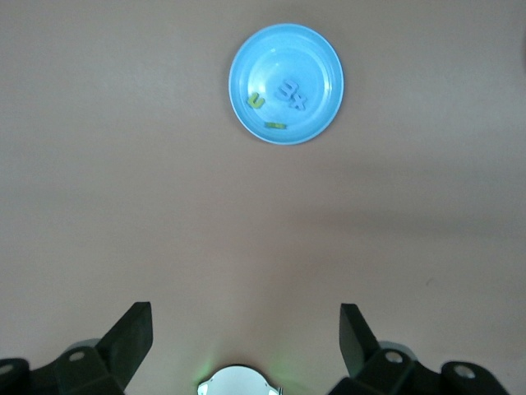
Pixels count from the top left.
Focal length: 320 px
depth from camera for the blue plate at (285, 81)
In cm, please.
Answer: 56.7
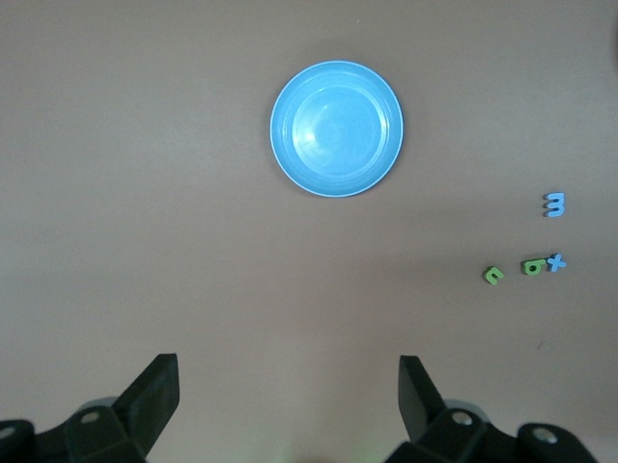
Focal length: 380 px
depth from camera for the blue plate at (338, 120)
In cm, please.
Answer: 57.5
